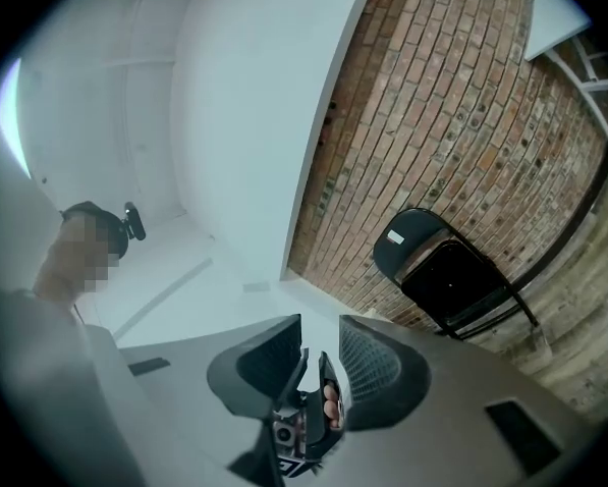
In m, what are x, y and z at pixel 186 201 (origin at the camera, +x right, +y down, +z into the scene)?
(-1.421, -0.500, 1.590)

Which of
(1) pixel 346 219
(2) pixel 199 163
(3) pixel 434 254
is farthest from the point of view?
(2) pixel 199 163

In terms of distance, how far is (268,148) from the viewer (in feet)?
2.225

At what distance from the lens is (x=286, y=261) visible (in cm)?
120.5

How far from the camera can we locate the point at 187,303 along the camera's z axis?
1102 mm

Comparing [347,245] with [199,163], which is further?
[199,163]

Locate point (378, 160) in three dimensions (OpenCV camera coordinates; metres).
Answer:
(0.325, -0.370, 0.581)

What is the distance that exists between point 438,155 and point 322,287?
3.902ft

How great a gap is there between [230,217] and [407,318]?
1.603 meters

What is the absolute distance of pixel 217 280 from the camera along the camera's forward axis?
128.2 centimetres

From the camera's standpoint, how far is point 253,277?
1347mm

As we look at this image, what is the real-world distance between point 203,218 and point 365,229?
1.645 meters

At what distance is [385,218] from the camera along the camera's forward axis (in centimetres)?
69.8

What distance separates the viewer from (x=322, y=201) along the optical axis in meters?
0.851

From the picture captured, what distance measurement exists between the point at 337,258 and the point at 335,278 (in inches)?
8.06

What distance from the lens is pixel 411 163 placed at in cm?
50.8

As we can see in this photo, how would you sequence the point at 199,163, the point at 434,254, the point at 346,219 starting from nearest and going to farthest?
the point at 434,254 < the point at 346,219 < the point at 199,163

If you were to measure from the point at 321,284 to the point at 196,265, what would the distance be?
1.210 meters

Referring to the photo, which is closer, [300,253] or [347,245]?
[347,245]

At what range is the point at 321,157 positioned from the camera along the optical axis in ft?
2.343

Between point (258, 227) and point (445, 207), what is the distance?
108.9 centimetres

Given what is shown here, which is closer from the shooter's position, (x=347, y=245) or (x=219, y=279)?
(x=347, y=245)

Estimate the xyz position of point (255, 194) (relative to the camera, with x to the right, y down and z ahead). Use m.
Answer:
(-0.301, -0.300, 0.896)
